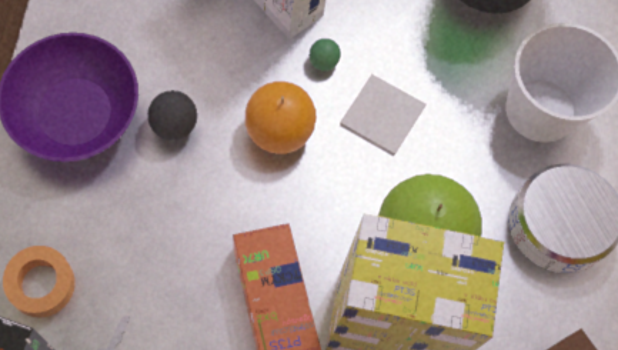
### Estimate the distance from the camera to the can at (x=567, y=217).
around 30.5 in

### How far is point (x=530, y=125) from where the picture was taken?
around 31.7 in

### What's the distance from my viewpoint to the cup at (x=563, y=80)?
around 33.2 in

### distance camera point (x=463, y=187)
around 29.5 in

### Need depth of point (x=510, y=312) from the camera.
around 30.7 in

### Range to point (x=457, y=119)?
around 33.0 in

